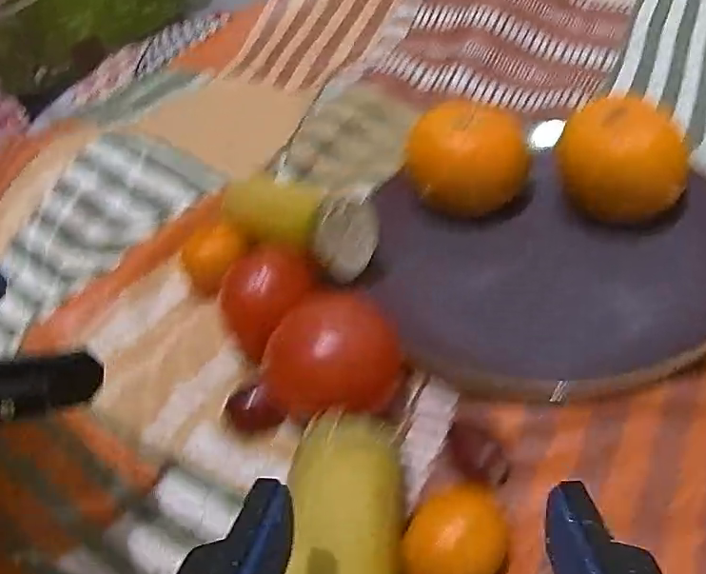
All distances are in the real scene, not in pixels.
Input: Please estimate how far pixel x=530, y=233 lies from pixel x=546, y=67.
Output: about 202 millimetres
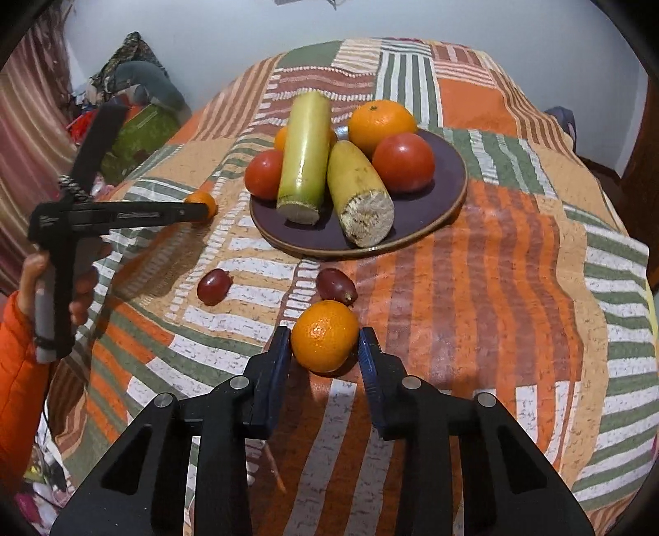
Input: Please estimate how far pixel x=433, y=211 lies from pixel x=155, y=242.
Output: about 269 millimetres
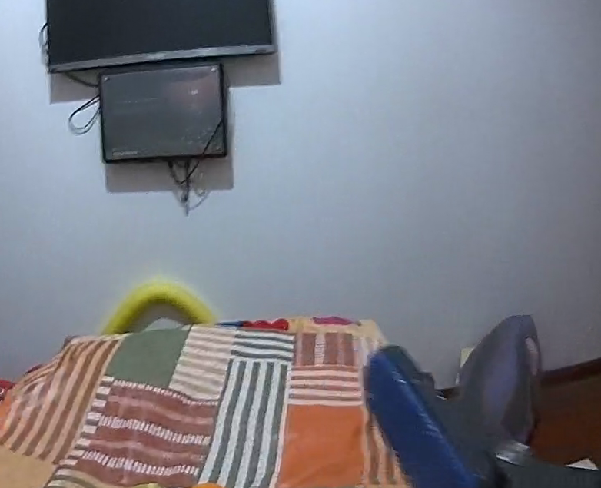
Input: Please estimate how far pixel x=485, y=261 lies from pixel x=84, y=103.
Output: about 1481 millimetres
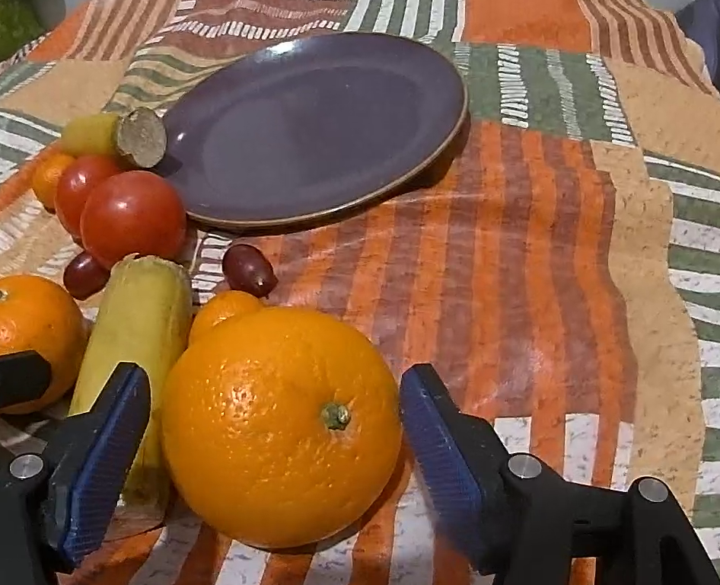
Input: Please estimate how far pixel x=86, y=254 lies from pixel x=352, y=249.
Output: about 130 millimetres
